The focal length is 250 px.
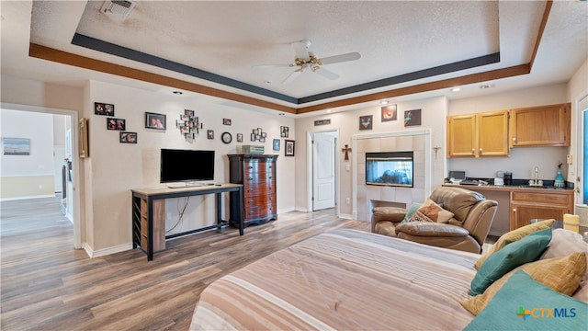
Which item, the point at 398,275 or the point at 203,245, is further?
the point at 203,245

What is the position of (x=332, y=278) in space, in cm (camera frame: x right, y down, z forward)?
(22, 65, 145)

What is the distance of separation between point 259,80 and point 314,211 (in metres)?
3.50

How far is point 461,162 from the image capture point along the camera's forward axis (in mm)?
4609

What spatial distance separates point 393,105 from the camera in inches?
196

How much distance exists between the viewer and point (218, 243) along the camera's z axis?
13.1 ft

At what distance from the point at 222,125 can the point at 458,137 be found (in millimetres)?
4370

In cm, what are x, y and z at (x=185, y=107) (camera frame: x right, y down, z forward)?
(-190, -102, 440)

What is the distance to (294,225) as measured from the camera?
5.07m

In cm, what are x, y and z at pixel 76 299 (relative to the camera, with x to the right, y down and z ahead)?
(-207, 127, 240)

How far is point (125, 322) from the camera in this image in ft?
6.77

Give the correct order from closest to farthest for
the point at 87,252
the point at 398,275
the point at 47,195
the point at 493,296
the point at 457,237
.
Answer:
the point at 493,296 < the point at 398,275 < the point at 457,237 < the point at 87,252 < the point at 47,195

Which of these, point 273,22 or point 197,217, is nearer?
point 273,22

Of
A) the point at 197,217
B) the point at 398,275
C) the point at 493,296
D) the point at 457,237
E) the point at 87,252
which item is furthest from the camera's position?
the point at 197,217

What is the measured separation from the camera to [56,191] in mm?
9000

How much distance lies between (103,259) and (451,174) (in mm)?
5699

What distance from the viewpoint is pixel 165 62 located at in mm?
3479

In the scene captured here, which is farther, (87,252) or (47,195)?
(47,195)

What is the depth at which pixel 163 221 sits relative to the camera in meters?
3.57

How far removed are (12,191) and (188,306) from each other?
9850mm

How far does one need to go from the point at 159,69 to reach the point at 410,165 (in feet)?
14.8

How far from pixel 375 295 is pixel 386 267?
14.4 inches

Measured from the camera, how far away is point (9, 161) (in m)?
7.95
